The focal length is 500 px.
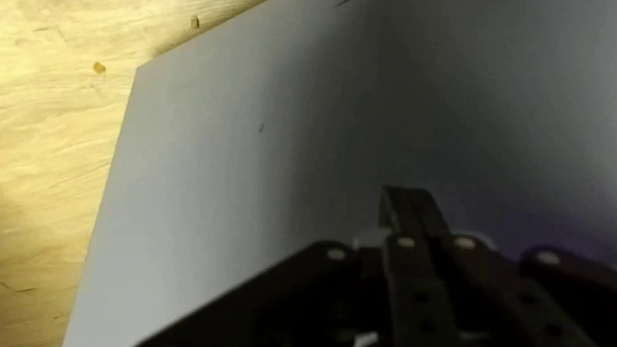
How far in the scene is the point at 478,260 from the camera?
119 mm

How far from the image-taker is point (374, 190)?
18.8 centimetres

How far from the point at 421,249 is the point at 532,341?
0.041 m

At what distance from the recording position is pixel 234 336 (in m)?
0.091

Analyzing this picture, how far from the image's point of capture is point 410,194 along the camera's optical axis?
159 mm

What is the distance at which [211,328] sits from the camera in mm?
93

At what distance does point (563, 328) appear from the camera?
3.55 inches

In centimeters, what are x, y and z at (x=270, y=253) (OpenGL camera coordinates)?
(-1.4, -3.0, -18.9)

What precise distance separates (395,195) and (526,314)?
7.0 centimetres

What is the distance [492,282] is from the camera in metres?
0.105

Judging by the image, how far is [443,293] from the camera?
0.324ft

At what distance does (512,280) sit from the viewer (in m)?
0.105

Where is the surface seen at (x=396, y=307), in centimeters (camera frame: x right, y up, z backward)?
(1.6, -2.5, -9.4)

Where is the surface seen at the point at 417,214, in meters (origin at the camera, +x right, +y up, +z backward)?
(0.031, -0.012, -0.145)
